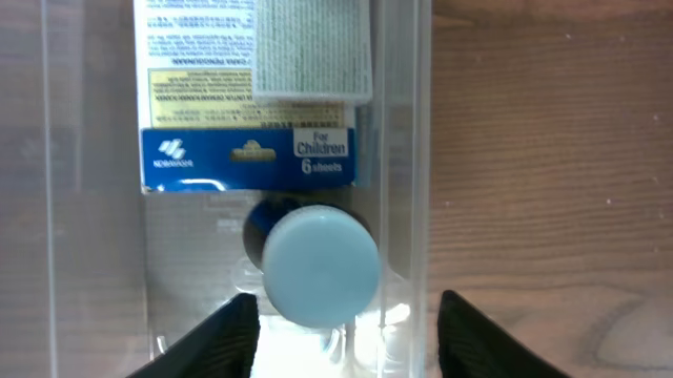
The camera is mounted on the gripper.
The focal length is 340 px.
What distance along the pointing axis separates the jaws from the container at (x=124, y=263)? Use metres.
Approx. 0.078 m.
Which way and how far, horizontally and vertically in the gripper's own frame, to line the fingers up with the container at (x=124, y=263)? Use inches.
Shift 4.6 in left and 1.8 in down.
